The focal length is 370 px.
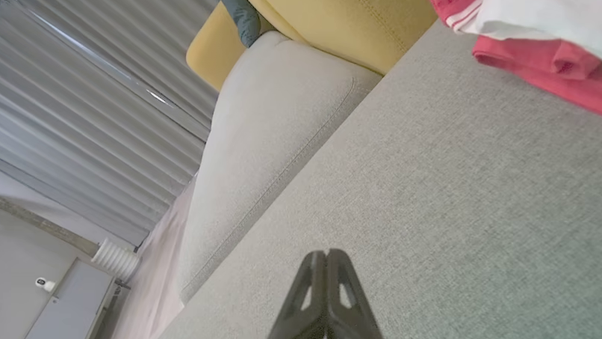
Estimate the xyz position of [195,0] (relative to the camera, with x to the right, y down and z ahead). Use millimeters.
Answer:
(-904, -1436, 3501)

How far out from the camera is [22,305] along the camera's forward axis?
8.893 feet

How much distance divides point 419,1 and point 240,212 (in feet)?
1.361

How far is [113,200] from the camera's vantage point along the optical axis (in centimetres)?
394.2

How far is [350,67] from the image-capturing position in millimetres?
681

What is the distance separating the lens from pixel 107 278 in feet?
10.216

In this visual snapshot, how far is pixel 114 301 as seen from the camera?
3184mm

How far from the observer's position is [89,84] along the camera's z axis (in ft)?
11.718

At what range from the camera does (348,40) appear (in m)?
0.667

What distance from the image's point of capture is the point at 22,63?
135.50 inches

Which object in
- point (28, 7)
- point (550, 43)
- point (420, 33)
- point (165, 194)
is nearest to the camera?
point (550, 43)

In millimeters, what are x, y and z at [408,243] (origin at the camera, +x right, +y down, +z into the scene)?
(59, 40, 197)

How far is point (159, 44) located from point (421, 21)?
3.480 metres

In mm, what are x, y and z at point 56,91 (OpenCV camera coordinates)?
(-2193, -682, 3553)

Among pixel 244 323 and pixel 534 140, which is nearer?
pixel 534 140

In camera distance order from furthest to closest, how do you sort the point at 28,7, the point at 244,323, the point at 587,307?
the point at 28,7
the point at 244,323
the point at 587,307

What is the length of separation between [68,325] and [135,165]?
5.803 ft

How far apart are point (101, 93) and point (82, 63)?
274 millimetres

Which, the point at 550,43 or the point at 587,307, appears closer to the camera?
the point at 587,307

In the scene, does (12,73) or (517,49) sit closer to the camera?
(517,49)

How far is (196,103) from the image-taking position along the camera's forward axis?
3767mm

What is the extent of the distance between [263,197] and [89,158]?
12.227 feet

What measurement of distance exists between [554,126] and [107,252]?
12.339ft
